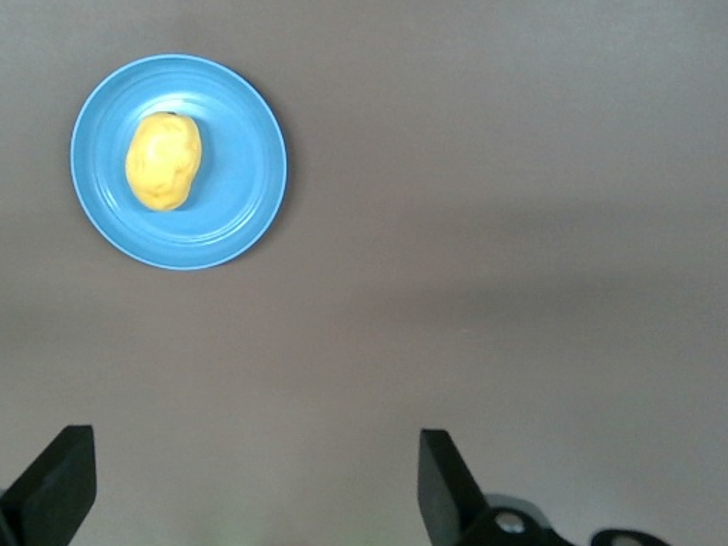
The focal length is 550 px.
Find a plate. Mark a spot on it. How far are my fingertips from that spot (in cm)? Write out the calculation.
Where the fingertips would meet: at (262, 439), depth ≈ 16.4 cm
Plate: at (230, 208), depth ≈ 54.0 cm
Ahead = object depth - fingertip depth = 54.0 - 16.4 = 37.6 cm
Right of the fingertips ≈ -5.6 cm
Down from the fingertips ≈ -8.9 cm
Total distance = sqrt(ahead^2 + right^2 + down^2) = sqrt(37.6^2 + (-5.6)^2 + (-8.9)^2) = 39.0 cm
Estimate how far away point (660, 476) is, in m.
0.626
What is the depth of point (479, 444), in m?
0.614
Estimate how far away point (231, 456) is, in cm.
61.6
